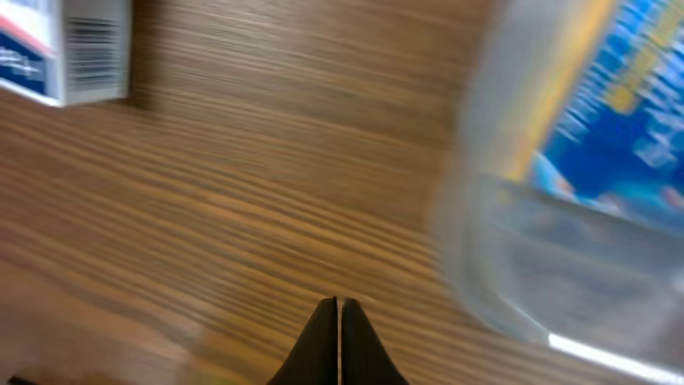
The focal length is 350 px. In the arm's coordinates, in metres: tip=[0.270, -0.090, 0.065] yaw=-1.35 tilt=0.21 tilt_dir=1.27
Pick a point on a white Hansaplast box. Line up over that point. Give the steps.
White Hansaplast box: pixel (65, 36)
Going straight down, the gripper lands at: (371, 209)
Error right in the picture ≈ -0.115 m
Error up in the picture ≈ 0.074 m
Picture right, in the arm's axes = (cos(yaw), sin(yaw)) = (cos(-1.35), sin(-1.35)) = (0.219, -0.976)
Picture up, in the arm's axes = (-sin(yaw), cos(yaw)) = (0.976, 0.219)
Move = error right · picture right + error up · picture up = -0.115 · (0.219, -0.976) + 0.074 · (0.976, 0.219) = (0.047, 0.128) m
Target = tip + move = (0.270, -0.090) + (0.047, 0.128) = (0.317, 0.038) m
Length of the move = √(0.047² + 0.128²) = 0.136 m
Lined up already (within 0.02 m)? 0.136 ≥ 0.02, so no
